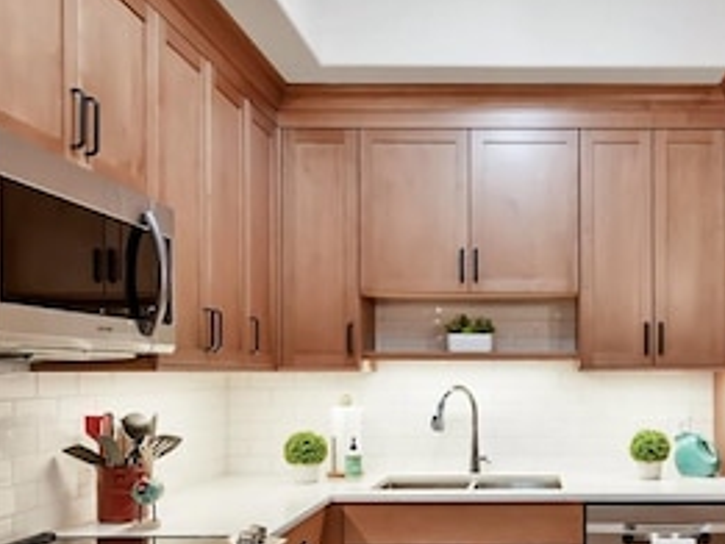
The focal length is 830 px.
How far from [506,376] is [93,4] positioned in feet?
7.12

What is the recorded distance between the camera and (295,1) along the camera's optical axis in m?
3.07

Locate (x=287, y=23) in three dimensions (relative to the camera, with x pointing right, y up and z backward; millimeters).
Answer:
(-214, 816, -3041)

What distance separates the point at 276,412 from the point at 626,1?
7.40 feet

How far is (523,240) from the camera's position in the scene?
3.42 meters

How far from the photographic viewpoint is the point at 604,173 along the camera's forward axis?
11.1 feet

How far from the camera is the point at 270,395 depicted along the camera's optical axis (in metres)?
3.84

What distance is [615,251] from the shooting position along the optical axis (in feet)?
10.9

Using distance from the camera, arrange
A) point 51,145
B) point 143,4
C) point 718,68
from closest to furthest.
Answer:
point 51,145 → point 143,4 → point 718,68

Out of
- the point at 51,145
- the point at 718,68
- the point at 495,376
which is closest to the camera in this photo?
the point at 51,145

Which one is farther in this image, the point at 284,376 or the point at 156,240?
the point at 284,376

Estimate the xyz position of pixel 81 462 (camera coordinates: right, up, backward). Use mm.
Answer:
(-816, -590, -2713)

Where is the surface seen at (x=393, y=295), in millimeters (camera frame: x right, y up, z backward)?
(149, -108, -3547)

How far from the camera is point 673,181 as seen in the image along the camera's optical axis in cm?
332

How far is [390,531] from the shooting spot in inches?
121

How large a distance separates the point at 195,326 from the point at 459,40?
1.48m

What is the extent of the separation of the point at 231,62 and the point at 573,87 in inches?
51.2

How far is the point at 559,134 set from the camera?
343 centimetres

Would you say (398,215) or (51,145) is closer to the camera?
(51,145)

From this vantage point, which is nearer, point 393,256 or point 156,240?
point 156,240

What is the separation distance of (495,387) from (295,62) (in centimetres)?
156

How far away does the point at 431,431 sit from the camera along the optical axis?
3.71 m

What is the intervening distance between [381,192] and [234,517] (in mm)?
1475
